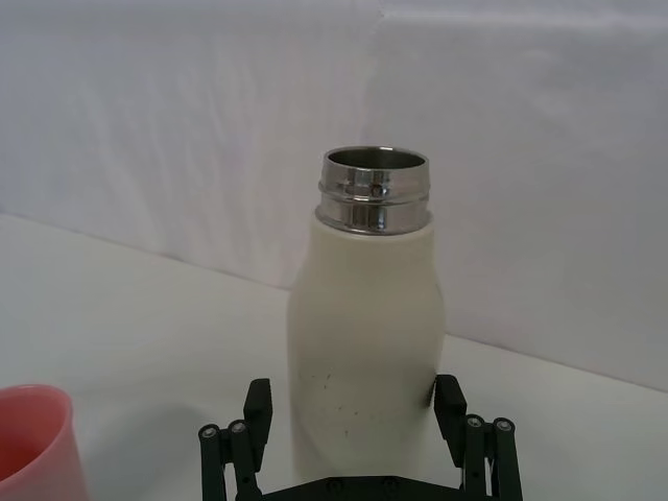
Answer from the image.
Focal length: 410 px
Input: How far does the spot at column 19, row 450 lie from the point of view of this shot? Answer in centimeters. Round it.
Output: 24 cm.
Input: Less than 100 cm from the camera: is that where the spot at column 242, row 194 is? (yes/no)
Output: Yes.
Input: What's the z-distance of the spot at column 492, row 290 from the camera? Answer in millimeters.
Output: 386 mm.
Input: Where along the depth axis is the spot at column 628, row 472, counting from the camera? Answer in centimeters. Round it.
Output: 29 cm.
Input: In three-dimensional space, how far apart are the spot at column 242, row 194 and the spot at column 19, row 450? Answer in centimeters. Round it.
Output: 29 cm.
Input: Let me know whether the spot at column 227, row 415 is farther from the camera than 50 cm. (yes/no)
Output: No.
